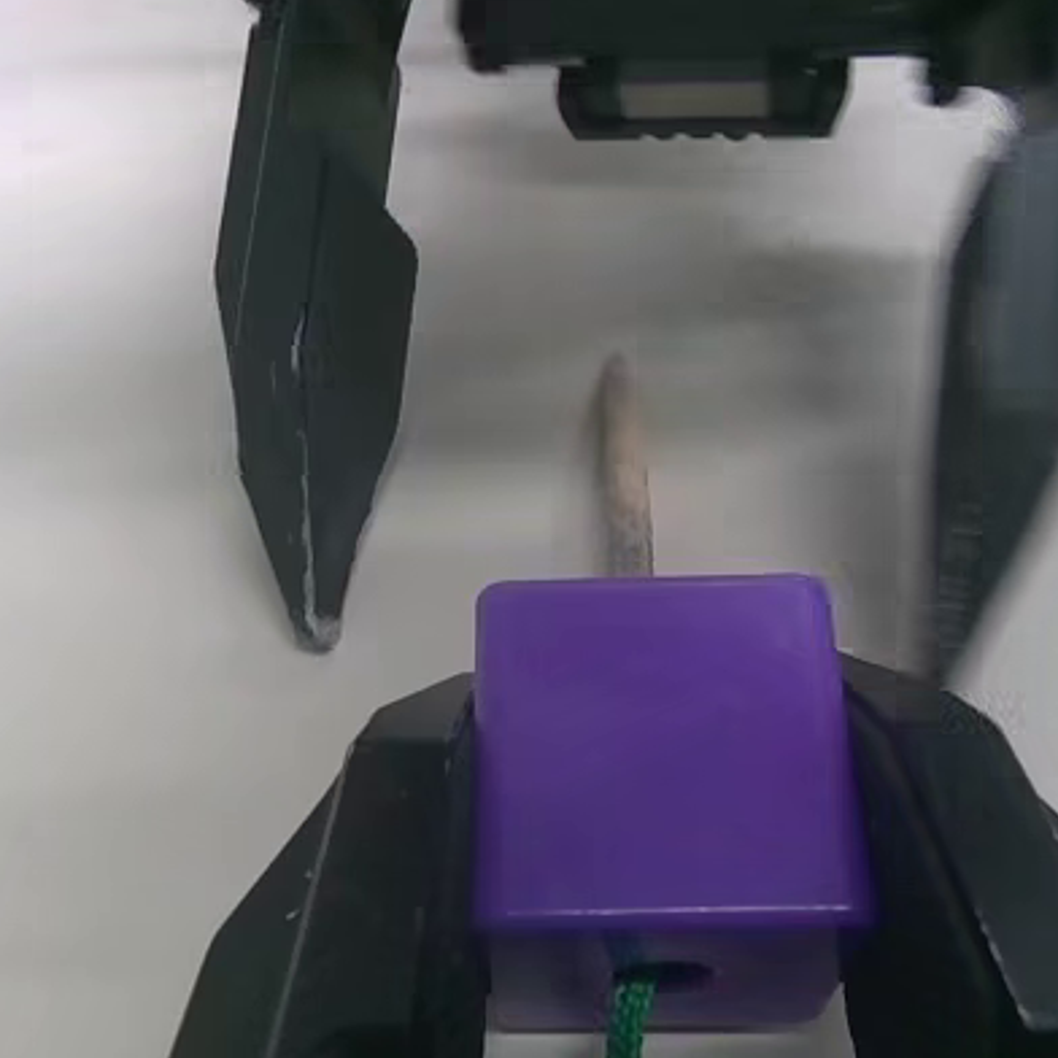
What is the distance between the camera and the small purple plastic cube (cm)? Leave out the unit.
7.8
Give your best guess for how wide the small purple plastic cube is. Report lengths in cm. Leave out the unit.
2.7
